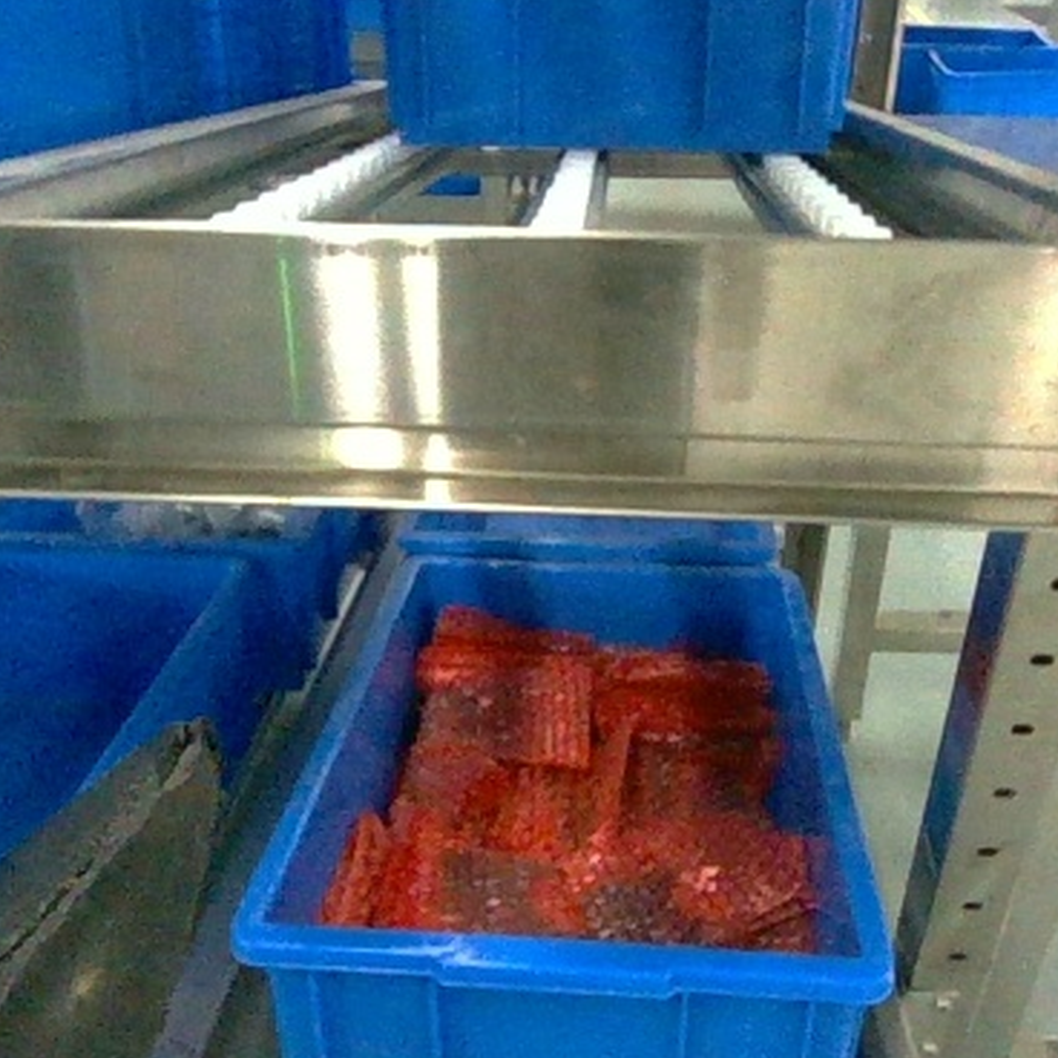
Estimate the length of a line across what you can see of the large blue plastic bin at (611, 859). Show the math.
True size ≈ 34.7 cm
Edge pixels: (269, 847), (869, 868)
Size in pixels = √((869 − 269)² + (868 − 847)²) = 600 px
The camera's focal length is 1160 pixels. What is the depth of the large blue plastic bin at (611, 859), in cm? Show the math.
Depth = focal length × true size / size in pixels = 1160 × 34.7 / 600 = 67.1 cm
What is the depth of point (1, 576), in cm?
104.2
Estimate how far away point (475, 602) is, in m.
1.03
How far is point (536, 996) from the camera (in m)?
0.61
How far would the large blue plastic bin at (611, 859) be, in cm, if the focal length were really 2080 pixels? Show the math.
Depth = focal length × true size / size in pixels = 2080 × 34.7 / 600 = 120.3 cm
